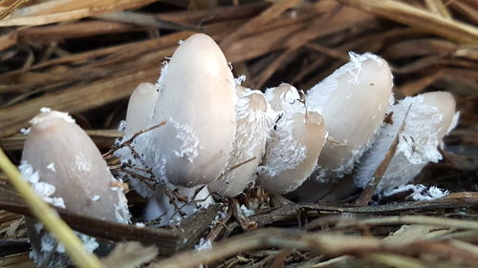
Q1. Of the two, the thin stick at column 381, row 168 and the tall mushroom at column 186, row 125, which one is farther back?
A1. the thin stick

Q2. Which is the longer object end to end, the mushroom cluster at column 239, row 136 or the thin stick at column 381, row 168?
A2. the mushroom cluster

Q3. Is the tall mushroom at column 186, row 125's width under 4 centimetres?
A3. yes

